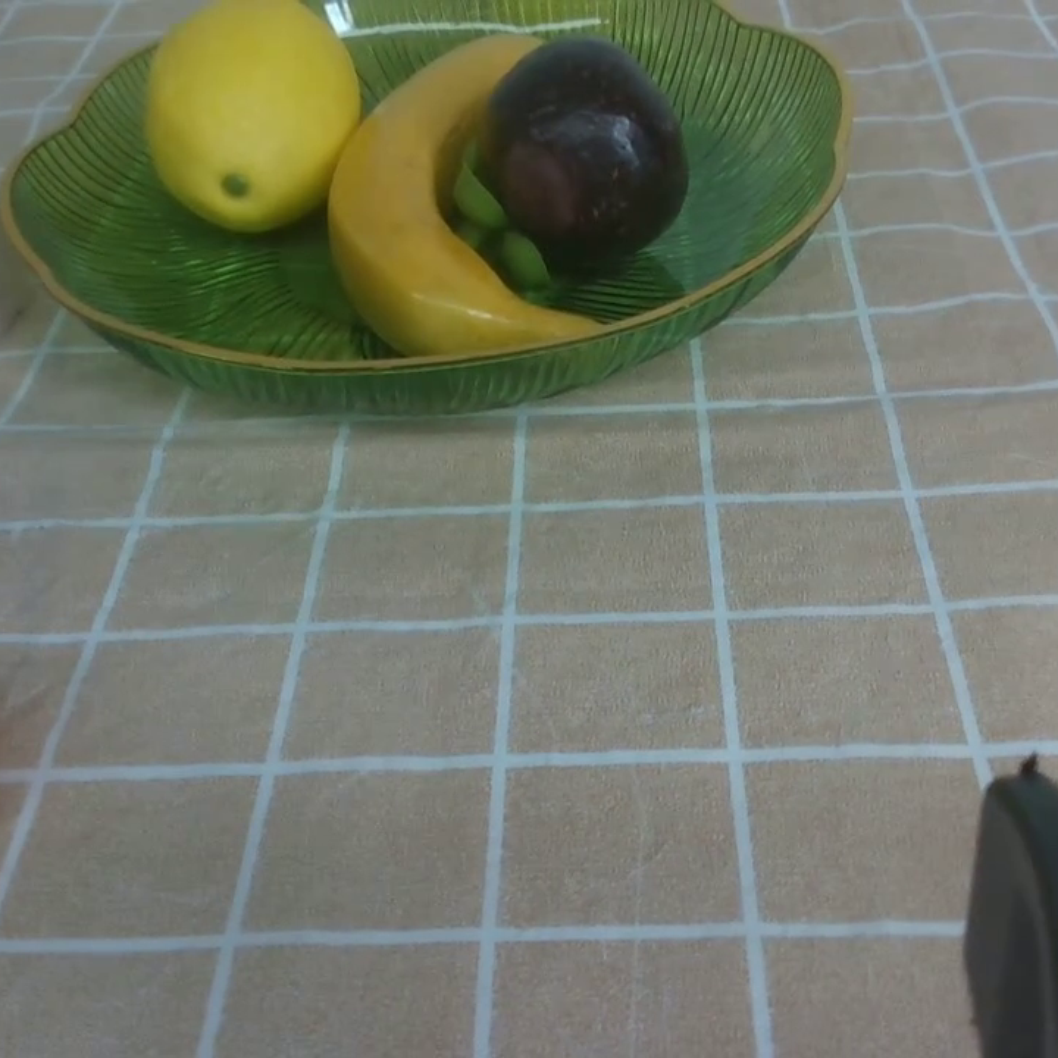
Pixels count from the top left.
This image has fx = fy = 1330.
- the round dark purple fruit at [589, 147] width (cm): 5.3
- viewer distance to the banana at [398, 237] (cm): 35.5
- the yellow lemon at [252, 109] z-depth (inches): 15.1
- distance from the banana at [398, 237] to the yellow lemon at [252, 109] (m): 0.069
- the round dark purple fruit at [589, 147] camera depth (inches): 13.8
